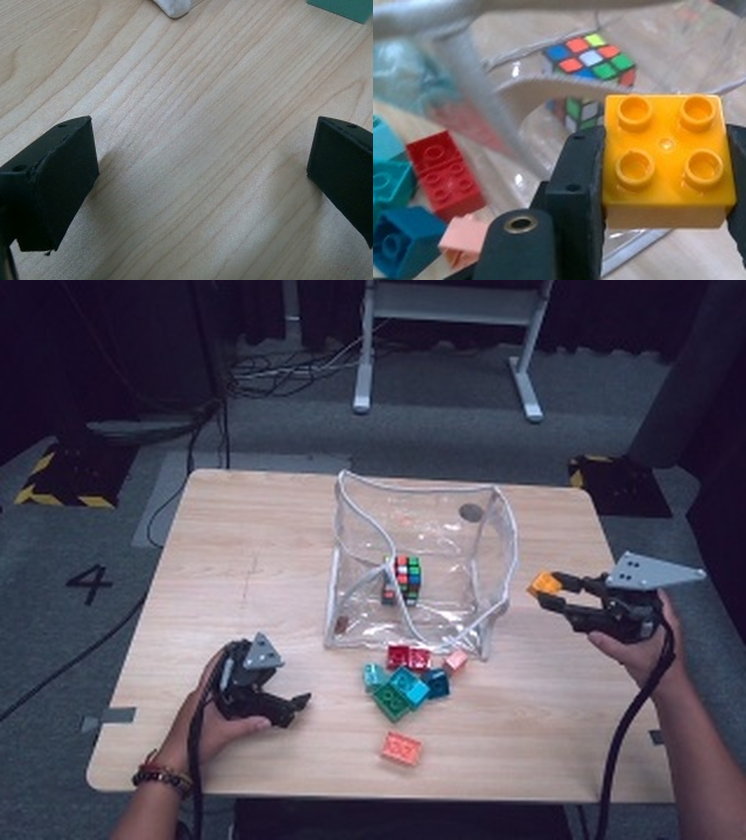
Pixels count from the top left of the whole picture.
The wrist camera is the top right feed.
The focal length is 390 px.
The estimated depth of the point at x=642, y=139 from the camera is 10 centimeters.
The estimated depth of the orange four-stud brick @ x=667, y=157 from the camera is 10 centimeters.
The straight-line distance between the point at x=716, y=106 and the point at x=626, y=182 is 4 centimeters.
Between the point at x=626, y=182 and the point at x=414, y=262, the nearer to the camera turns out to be the point at x=626, y=182.
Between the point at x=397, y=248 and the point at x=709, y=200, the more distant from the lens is the point at x=397, y=248.
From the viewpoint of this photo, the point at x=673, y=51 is 42 centimeters away.
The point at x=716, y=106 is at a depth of 11 centimeters.
